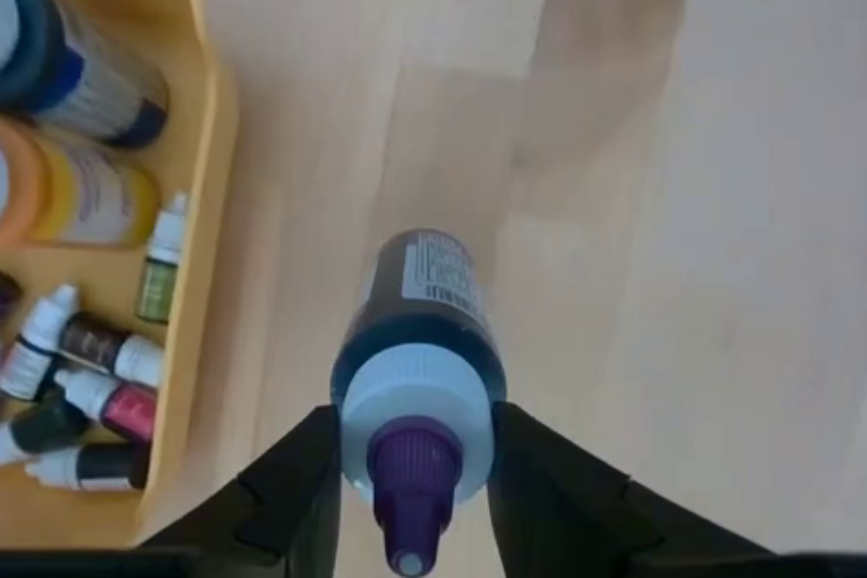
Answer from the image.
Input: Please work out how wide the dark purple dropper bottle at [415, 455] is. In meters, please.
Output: 0.011m
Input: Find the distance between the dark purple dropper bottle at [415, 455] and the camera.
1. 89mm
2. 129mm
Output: 1
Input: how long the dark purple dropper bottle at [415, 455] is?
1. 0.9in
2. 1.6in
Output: 1
